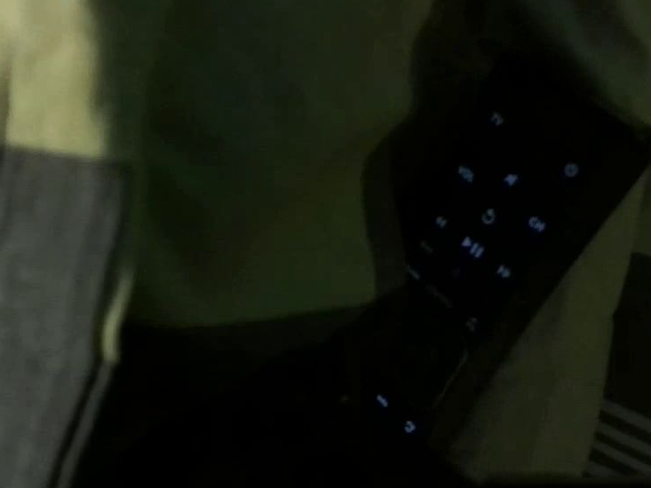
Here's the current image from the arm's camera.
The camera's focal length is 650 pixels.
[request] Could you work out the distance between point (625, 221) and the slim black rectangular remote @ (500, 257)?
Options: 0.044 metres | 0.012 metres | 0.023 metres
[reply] 0.044 metres
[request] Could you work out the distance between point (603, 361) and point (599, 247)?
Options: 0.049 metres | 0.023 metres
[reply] 0.049 metres
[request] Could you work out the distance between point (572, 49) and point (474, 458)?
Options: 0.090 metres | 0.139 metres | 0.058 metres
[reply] 0.139 metres
